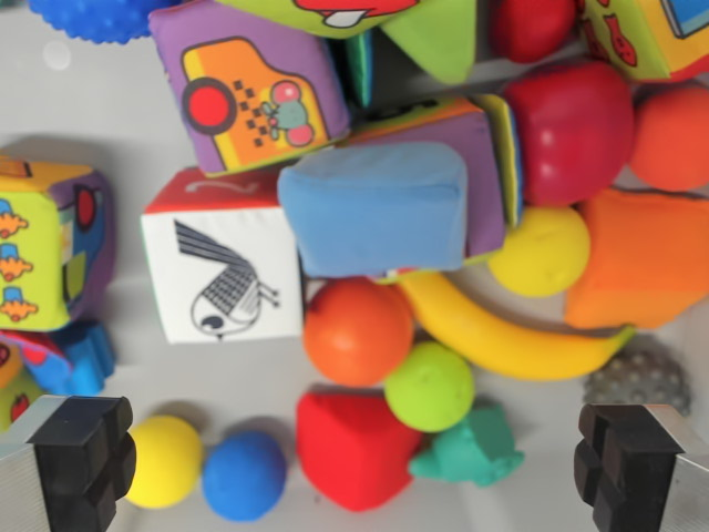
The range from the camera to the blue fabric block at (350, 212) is 219 mm.
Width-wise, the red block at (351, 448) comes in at 88 mm.
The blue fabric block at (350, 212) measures 72 mm across.
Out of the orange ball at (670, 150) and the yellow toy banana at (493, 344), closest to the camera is the orange ball.
